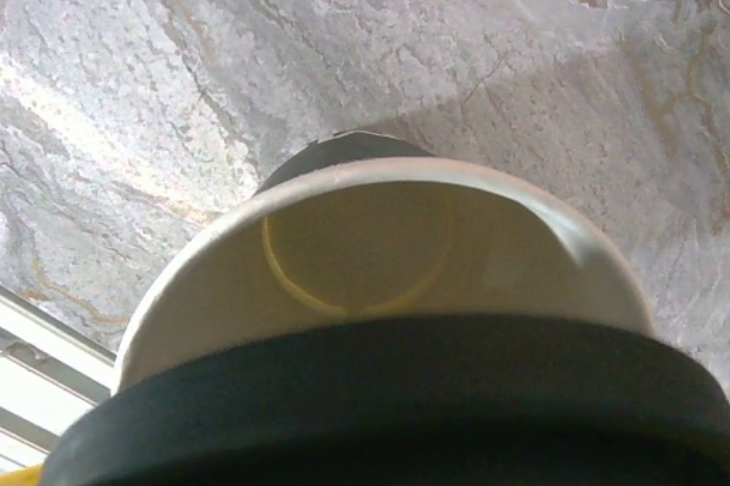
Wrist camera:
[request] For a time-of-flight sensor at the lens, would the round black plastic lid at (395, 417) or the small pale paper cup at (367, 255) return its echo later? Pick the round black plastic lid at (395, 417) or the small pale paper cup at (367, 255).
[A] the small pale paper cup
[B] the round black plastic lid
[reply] A
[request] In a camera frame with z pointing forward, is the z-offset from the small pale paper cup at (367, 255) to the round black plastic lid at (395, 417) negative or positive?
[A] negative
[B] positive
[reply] A
